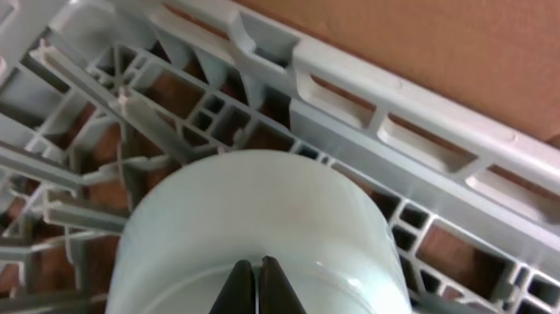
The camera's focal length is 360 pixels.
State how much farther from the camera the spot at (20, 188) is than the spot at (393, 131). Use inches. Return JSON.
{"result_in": 2.2}
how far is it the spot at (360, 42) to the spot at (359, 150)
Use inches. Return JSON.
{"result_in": 3.6}
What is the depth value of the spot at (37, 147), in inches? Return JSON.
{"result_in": 9.1}
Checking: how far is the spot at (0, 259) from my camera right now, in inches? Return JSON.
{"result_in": 7.6}
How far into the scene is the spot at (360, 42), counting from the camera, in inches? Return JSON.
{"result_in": 9.3}
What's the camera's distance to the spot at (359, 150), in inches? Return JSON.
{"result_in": 7.1}
